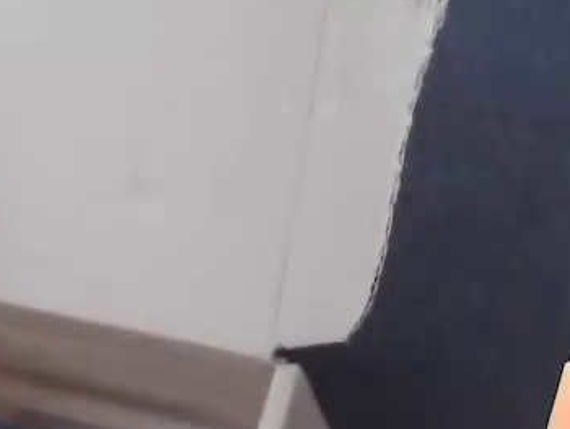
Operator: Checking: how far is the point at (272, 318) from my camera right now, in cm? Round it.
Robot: It's about 24 cm away.
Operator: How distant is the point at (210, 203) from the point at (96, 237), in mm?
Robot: Looks like 36 mm.
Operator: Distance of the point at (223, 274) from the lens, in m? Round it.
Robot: 0.24 m, roughly.
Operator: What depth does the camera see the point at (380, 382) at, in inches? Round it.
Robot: About 13 in.
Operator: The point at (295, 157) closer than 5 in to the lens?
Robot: no
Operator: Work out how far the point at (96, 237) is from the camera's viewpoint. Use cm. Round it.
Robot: That's 26 cm.
